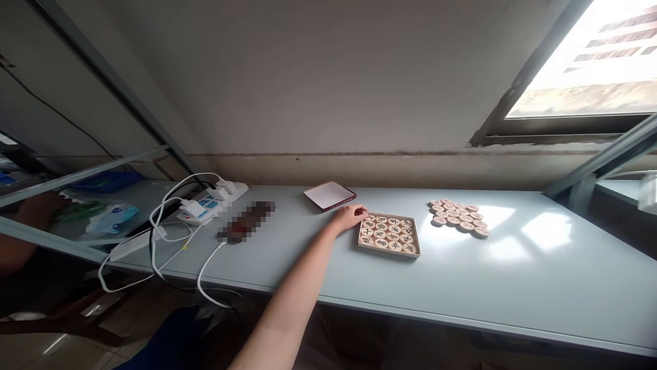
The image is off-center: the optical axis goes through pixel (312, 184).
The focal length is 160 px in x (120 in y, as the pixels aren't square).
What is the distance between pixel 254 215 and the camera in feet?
1.55

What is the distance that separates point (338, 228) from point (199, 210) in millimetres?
401

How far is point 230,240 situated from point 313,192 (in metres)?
0.29

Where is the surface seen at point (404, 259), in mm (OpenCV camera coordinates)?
(186, 200, 324)

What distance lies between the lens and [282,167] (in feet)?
2.03

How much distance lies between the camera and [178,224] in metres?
0.48

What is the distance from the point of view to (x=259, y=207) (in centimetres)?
47.9

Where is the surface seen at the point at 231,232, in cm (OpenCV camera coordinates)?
(-22.3, 17.3, 44.0)

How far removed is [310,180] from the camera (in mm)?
637

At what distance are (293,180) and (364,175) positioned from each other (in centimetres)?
27.7

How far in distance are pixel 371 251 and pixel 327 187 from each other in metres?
0.27

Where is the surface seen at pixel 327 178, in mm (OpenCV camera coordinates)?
(60, -30, 627)

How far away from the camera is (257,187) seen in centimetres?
60.0

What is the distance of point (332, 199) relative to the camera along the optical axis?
1.553ft

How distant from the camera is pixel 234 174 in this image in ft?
2.26

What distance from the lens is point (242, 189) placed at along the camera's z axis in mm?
579

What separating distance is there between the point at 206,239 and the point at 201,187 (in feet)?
1.16

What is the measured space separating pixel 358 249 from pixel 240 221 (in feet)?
1.07
